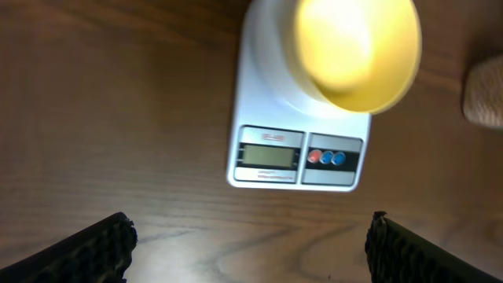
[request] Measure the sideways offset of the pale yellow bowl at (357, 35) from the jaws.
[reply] Right: 100 millimetres
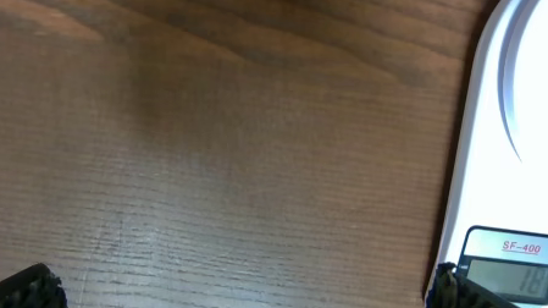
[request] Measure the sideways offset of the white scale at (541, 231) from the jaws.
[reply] Right: 158 millimetres
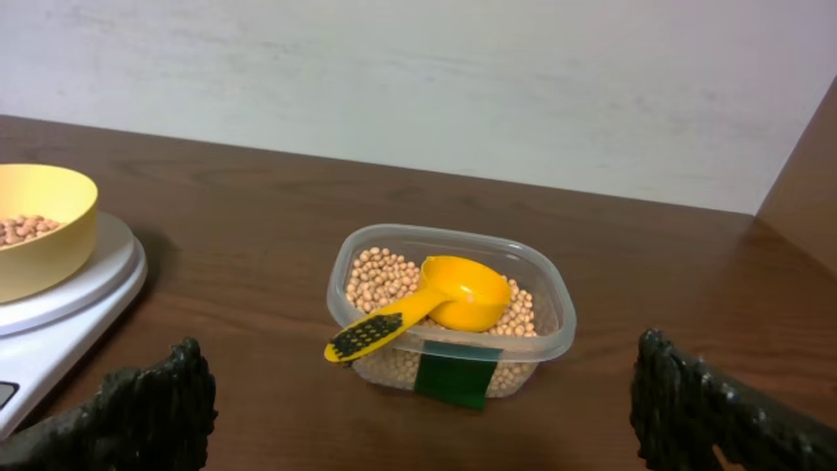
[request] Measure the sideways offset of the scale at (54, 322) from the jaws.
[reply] Left: 232 millimetres
